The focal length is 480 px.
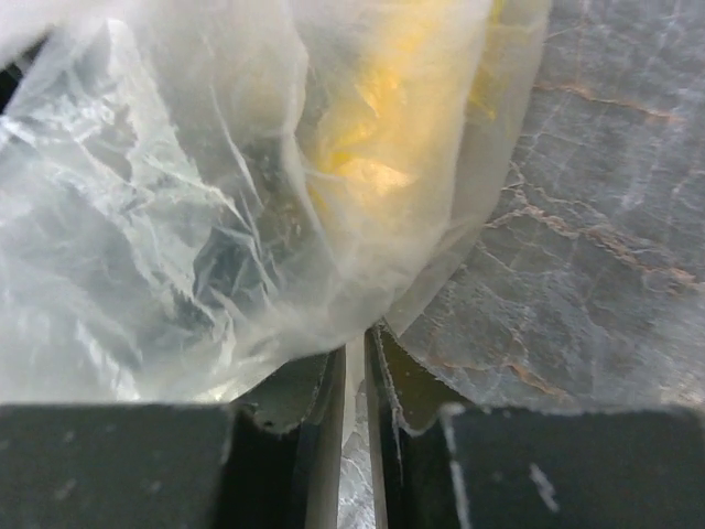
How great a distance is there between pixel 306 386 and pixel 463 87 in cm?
12.6

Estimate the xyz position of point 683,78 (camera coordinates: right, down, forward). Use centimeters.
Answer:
(9.1, -5.1, 12.8)

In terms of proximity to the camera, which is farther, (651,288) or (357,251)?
(357,251)

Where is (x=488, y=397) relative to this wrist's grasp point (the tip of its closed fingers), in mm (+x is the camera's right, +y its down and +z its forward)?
(42, 25, 1)

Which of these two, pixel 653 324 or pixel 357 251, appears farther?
pixel 357 251

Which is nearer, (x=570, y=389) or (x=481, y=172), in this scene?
(x=570, y=389)

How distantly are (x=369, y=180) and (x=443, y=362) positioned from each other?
0.069m

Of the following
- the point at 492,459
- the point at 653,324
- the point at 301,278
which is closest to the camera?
the point at 492,459

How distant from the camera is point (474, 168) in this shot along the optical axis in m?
0.164

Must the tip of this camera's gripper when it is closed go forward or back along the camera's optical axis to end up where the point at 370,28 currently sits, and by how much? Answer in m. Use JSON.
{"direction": "forward", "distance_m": 0.022}

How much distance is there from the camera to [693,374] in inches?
4.88

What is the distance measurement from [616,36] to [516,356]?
0.326ft

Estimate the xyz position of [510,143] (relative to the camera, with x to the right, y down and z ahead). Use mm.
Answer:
(52, -40, 156)

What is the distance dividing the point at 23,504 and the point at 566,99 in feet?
0.513

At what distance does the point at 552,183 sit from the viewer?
0.144 metres

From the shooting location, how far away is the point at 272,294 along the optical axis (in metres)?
0.155

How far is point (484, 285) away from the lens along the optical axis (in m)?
0.152

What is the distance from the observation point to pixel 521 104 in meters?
0.154

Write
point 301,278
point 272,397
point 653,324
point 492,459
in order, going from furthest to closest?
point 301,278 → point 653,324 → point 272,397 → point 492,459

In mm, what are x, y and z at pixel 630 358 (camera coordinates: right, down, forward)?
(78, 26, 131)

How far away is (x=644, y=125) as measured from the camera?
0.133 m

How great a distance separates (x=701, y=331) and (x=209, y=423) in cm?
13.7

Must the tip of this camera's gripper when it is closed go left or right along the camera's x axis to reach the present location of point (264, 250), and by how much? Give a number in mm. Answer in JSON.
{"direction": "left", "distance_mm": 30}

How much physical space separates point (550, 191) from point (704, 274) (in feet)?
0.152

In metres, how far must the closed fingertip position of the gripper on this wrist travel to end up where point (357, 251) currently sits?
0.027

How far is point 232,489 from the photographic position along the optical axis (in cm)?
3.2

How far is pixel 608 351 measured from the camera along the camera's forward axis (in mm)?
134
